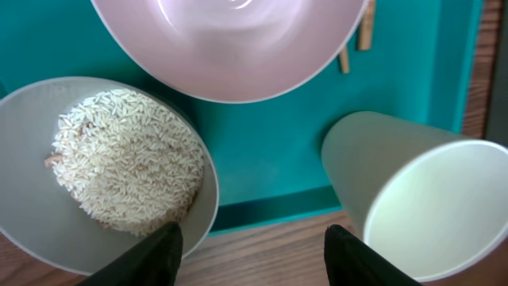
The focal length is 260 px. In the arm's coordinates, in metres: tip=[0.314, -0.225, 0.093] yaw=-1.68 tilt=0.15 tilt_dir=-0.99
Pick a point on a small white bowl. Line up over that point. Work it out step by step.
Small white bowl: at (48, 226)
Where the gripper would land: (238, 143)
Error right in the picture ≈ -0.121 m
Error up in the picture ≈ -0.041 m
Picture right, in the arm's axes = (cos(yaw), sin(yaw)) = (cos(-1.68), sin(-1.68)) = (-0.109, -0.994)
Picture up, in the arm's axes = (-sin(yaw), cos(yaw)) = (0.994, -0.109)
Move = error right * picture right + error up * picture up = -0.121 * (-0.109, -0.994) + (-0.041) * (0.994, -0.109) = (-0.028, 0.125) m
New position = tip + move = (0.314, -0.225) + (-0.028, 0.125) = (0.286, -0.100) m
Distance to move = sqrt((-0.028)^2 + 0.125^2) = 0.128 m
Lined up to begin with (within 0.02 m)? 0.128 >= 0.02, so no
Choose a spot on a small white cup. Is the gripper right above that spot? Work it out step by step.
Small white cup: at (418, 177)
Where the gripper would land: (238, 143)
Error right in the picture ≈ 0.104 m
Error up in the picture ≈ -0.006 m
Picture right, in the arm's axes = (cos(yaw), sin(yaw)) = (cos(-1.68), sin(-1.68)) = (-0.109, -0.994)
Picture up, in the arm's axes = (-sin(yaw), cos(yaw)) = (0.994, -0.109)
Move = error right * picture right + error up * picture up = 0.104 * (-0.109, -0.994) + (-0.006) * (0.994, -0.109) = (-0.017, -0.103) m
New position = tip + move = (0.314, -0.225) + (-0.017, -0.103) = (0.297, -0.328) m
Distance to move = sqrt((-0.017)^2 + (-0.103)^2) = 0.104 m
Lined up (within 0.02 m)? 0.104 >= 0.02, so no
